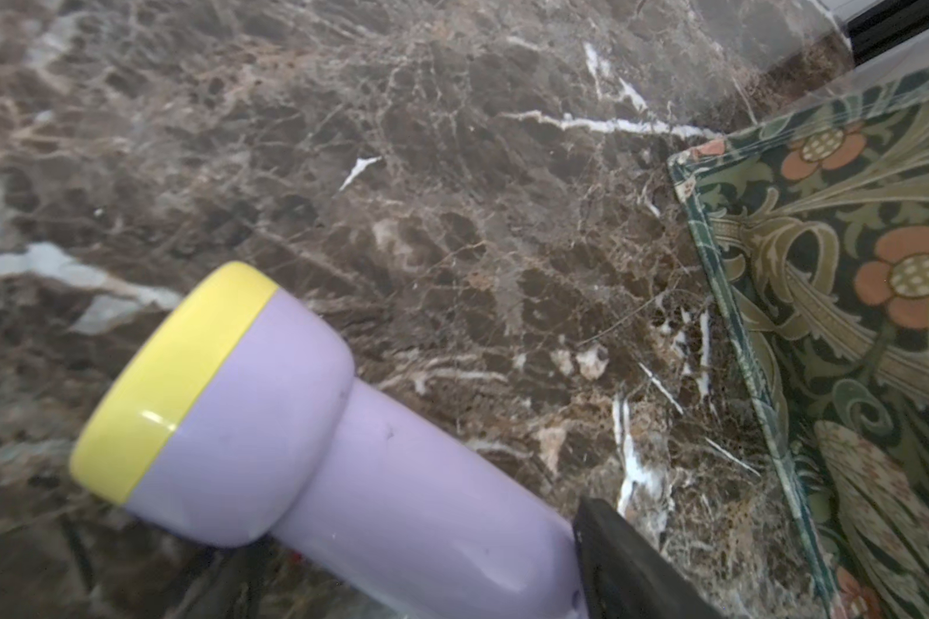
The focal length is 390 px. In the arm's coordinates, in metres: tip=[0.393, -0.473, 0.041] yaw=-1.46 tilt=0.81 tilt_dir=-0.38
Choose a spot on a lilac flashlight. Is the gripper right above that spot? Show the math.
Lilac flashlight: pixel (349, 467)
Going straight down, the gripper lands at: (419, 522)
Gap right in the image ≈ -0.023 m
Gap up in the image ≈ 0.016 m
Image right, in the arm's axes = (cos(yaw), sin(yaw)) = (cos(-1.46), sin(-1.46)) = (0.111, -0.994)
Image up, in the arm's axes = (-sin(yaw), cos(yaw)) = (0.994, 0.111)
Move = gap right · image right + gap up · image up = -0.023 · (0.111, -0.994) + 0.016 · (0.994, 0.111) = (0.013, 0.025) m
Target = tip + move = (0.393, -0.473) + (0.013, 0.025) = (0.406, -0.448) m
Distance to move = √(0.013² + 0.025²) = 0.028 m
Lined up (within 0.02 m)? 0.028 ≥ 0.02, so no
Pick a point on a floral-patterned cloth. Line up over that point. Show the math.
Floral-patterned cloth: pixel (835, 254)
Going straight down, the gripper lands at: (419, 522)
Gap right in the image ≈ 0.164 m
Gap up in the image ≈ 0.077 m
Image right, in the arm's axes = (cos(yaw), sin(yaw)) = (cos(-1.46), sin(-1.46)) = (0.111, -0.994)
Image up, in the arm's axes = (-sin(yaw), cos(yaw)) = (0.994, 0.111)
Move = gap right · image right + gap up · image up = 0.164 · (0.111, -0.994) + 0.077 · (0.994, 0.111) = (0.095, -0.154) m
Target = tip + move = (0.393, -0.473) + (0.095, -0.154) = (0.488, -0.627) m
Distance to move = √(0.095² + (-0.154)²) = 0.181 m
Already lined up (within 0.02 m)? 0.181 ≥ 0.02, so no
